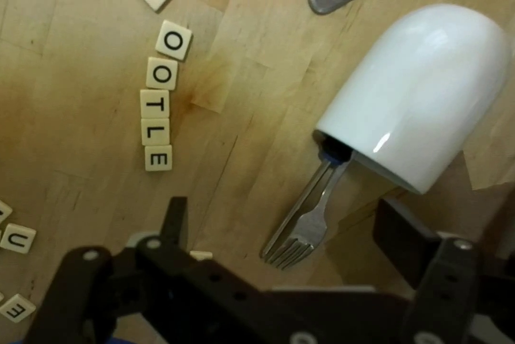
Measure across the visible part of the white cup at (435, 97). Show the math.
Real size ≈ 7.5 cm
Edges: (369, 51), (475, 125)
Apparent size = √((475 - 369)² + (125 - 51)²) = 129 px
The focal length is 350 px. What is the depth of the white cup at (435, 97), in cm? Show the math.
Depth = focal length · real size / apparent size = 350 · 7.5 / 129 = 20.3 cm
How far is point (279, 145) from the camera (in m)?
0.265
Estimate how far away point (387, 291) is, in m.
0.348
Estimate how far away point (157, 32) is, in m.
0.216
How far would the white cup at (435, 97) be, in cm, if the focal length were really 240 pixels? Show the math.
Depth = focal length · real size / apparent size = 240 · 7.5 / 129 = 14.0 cm
